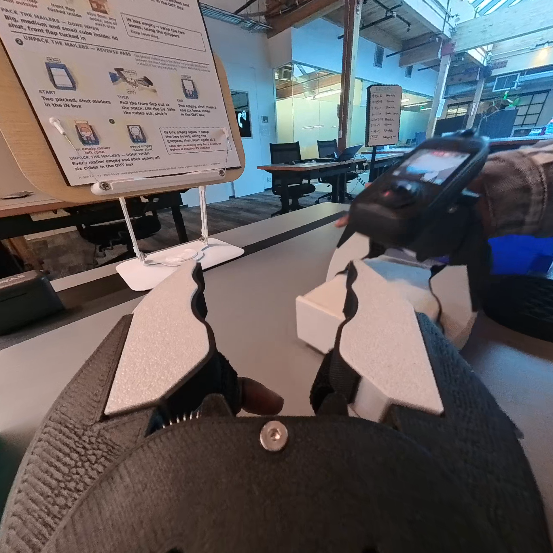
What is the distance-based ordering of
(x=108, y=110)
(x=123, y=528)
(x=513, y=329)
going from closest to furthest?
(x=123, y=528), (x=513, y=329), (x=108, y=110)

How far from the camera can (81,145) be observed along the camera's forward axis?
1.056 ft

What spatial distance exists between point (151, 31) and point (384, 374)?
1.812ft

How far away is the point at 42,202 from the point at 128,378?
1.72 metres

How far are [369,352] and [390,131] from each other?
189.5 cm

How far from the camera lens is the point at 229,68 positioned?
14.297ft

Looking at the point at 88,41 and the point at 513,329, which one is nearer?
the point at 513,329

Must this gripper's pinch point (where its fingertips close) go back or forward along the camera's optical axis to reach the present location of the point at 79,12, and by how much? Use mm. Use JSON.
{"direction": "forward", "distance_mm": 165}

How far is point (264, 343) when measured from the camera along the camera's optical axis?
0.26 m

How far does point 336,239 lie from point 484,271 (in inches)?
15.14

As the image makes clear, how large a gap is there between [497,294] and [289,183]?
2.91 meters

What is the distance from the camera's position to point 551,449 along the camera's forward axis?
159 millimetres

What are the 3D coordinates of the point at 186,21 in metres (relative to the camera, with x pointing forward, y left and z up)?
(0.393, 0.152, 0.432)

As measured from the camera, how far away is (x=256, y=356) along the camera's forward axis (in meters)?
0.25

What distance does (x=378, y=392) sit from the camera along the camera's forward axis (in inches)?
2.42

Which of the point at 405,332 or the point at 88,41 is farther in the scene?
the point at 88,41

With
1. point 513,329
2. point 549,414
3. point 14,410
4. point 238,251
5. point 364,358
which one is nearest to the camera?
point 364,358

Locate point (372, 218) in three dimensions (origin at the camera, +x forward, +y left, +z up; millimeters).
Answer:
(135, -56, 34)

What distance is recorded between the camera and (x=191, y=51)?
0.40 metres

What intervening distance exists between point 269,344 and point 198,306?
180 mm

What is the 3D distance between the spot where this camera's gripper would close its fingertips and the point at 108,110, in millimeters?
388

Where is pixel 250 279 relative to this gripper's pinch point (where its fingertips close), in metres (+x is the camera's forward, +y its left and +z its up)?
(0.255, 0.044, -0.015)

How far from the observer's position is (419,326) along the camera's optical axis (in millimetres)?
81

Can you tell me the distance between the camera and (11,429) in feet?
0.63

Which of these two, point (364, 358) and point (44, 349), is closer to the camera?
point (364, 358)

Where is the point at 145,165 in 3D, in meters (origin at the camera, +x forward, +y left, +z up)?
(0.371, 0.209, 0.177)

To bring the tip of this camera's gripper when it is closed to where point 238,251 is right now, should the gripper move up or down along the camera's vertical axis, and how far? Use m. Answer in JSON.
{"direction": "up", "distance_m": 0.046}
